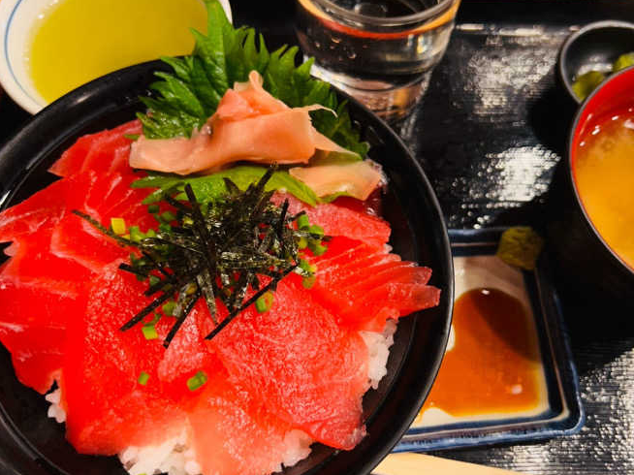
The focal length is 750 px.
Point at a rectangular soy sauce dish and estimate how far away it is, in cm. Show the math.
Position in the image: (547, 354)
Opposite edges: (504, 228), (504, 443)
Size in the image = 443 - 228 = 215 px
Physical size ~ 8.8 cm
Depth = focal length * physical size / size in the image = 750 * 8.8 / 215 = 30.7 cm
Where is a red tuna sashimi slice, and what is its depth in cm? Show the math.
Position in the image: (114, 374)
Opposite edges: (107, 268), (120, 450)
Size in the image = sqrt((120 - 107)**2 + (450 - 268)**2) = 182 px
Physical size ~ 6.0 cm
Depth = focal length * physical size / size in the image = 750 * 6.0 / 182 = 24.7 cm
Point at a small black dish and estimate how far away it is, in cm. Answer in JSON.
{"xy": [604, 49], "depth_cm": 37.8}
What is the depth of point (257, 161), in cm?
28.7
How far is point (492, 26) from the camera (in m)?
0.39
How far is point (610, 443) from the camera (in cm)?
30.1
